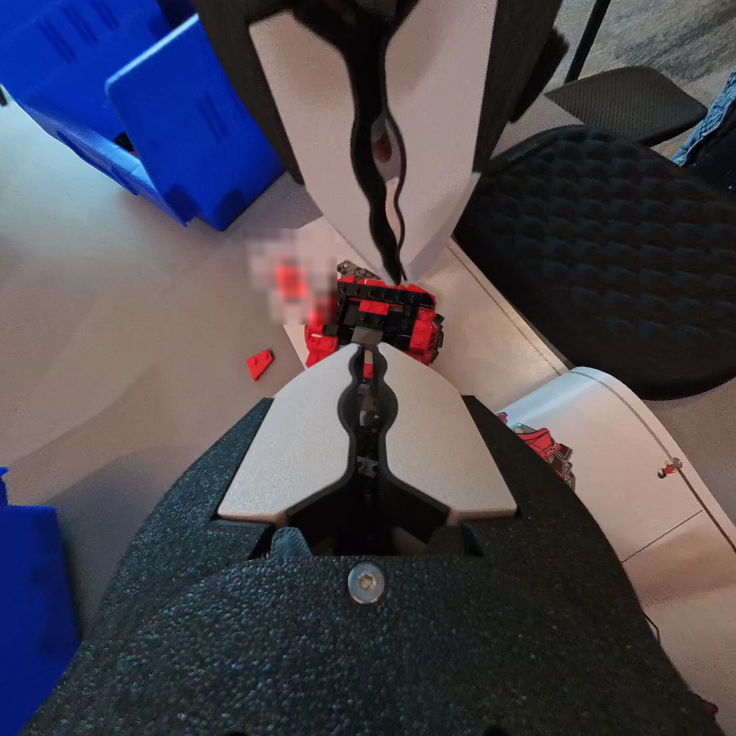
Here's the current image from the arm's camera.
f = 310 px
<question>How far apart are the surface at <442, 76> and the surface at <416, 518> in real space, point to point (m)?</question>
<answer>approximately 0.110m</answer>
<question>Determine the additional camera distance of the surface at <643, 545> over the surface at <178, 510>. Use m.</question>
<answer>approximately 0.066m</answer>
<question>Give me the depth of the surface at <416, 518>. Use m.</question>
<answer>approximately 0.070m</answer>
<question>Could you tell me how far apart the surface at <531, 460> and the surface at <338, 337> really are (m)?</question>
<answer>approximately 0.116m</answer>
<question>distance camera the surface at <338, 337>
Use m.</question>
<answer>approximately 0.169m</answer>
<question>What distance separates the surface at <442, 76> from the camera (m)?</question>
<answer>approximately 0.079m</answer>
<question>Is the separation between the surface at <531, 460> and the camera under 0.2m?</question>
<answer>yes</answer>
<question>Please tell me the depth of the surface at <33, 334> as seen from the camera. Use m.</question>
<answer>approximately 0.233m</answer>
